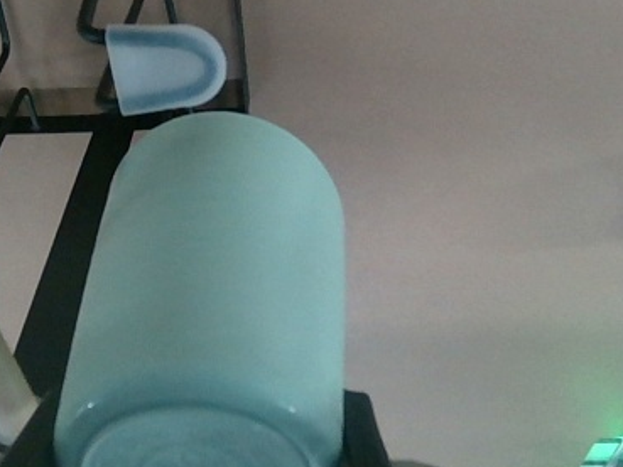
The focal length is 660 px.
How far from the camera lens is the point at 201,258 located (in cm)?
13.9

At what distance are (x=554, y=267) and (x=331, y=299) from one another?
297 millimetres

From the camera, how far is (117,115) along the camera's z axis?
310 millimetres

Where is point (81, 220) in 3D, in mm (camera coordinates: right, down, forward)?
(-89, -5, 247)

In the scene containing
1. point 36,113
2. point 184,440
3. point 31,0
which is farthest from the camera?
point 36,113

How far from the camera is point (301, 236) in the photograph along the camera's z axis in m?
0.16

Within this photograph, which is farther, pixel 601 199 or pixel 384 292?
pixel 384 292

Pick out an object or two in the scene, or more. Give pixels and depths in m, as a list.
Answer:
- capped peg (164,68): 0.135 m
- mint green cup (210,317): 0.128 m

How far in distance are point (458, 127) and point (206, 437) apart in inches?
9.81

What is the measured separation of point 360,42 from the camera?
29.8 cm

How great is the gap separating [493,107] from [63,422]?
0.27 metres

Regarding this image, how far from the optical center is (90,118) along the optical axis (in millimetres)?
312

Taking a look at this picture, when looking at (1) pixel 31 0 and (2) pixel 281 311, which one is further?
(1) pixel 31 0

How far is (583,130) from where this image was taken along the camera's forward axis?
0.34 meters

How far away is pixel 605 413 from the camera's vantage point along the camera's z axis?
539mm

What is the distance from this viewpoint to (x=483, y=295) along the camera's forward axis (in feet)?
1.41

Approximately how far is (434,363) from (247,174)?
0.35 meters

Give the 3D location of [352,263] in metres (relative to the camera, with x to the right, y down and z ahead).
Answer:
(0.024, 0.018, 0.404)
